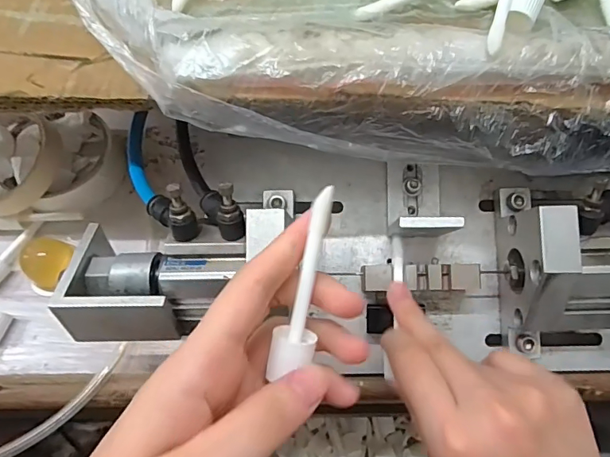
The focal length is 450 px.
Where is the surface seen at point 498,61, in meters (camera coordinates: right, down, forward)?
(0.092, -0.079, 0.205)

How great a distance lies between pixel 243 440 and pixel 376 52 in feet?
0.567

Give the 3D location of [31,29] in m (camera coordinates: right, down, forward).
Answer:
(-0.150, -0.111, 0.261)

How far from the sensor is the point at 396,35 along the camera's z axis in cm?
21.8

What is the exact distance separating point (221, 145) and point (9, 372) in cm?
21.5

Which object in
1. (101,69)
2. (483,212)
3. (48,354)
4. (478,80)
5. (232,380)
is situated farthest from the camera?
(48,354)

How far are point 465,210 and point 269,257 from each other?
176 millimetres

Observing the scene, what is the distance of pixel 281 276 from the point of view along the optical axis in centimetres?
17.9

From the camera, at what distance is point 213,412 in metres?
0.155

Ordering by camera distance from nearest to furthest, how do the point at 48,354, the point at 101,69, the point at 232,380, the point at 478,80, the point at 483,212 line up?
1. the point at 232,380
2. the point at 478,80
3. the point at 101,69
4. the point at 483,212
5. the point at 48,354

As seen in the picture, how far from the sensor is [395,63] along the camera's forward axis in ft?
0.675

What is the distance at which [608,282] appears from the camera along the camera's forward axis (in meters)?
0.235

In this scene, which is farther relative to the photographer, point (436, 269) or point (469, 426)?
point (436, 269)

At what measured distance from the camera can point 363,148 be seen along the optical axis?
0.766ft

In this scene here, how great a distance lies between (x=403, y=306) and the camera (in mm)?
250

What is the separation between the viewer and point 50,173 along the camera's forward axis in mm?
348

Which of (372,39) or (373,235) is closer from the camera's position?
(372,39)

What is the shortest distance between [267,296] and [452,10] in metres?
0.189

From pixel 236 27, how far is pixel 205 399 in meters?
0.173

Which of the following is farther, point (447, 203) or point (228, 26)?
point (447, 203)

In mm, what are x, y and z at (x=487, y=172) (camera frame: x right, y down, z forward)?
(127, -39, 301)

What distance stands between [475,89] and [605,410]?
1.683 ft

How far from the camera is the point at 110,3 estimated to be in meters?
0.233
